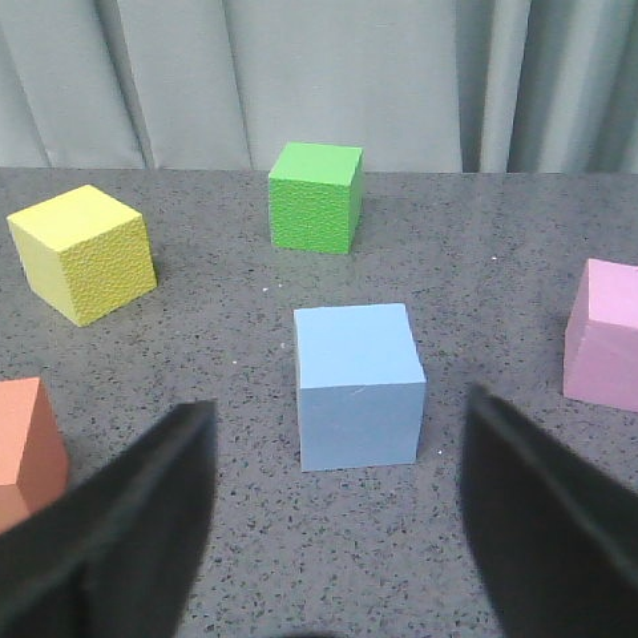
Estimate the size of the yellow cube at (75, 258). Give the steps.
True size ≈ 8.9 cm
Edges: (27, 278), (145, 231)
Size in pixels = √((145 - 27)² + (278 - 231)²) = 127 px
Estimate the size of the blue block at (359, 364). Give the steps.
True size ≈ 8.3 cm
Edges: (356, 305), (365, 466)
Size in pixels = √((365 - 356)² + (466 - 305)²) = 161 px
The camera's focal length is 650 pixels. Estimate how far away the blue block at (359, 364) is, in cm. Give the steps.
Depth = focal length × true size / size in pixels = 650 × 8.3 / 161 = 33.5 cm
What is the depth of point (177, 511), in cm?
9.5
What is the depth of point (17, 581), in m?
0.064
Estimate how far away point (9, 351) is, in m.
0.408
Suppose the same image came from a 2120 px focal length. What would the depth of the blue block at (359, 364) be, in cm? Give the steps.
Depth = focal length × true size / size in pixels = 2120 × 8.3 / 161 = 109.3 cm
